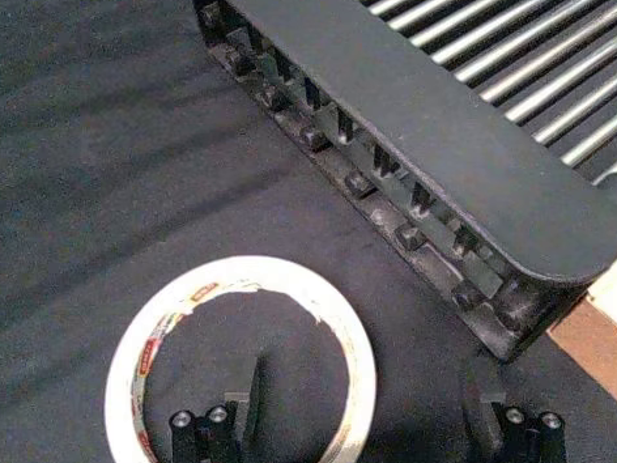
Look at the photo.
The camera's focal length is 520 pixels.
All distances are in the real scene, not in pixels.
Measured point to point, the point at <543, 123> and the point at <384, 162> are 9 centimetres apart.
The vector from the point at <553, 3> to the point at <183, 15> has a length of 21 centimetres.
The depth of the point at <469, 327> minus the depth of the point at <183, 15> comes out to -11 centimetres.
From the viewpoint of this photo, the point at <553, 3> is 28 centimetres away.
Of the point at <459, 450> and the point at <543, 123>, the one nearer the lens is the point at <459, 450>.
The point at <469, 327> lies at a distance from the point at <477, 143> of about 9 centimetres.
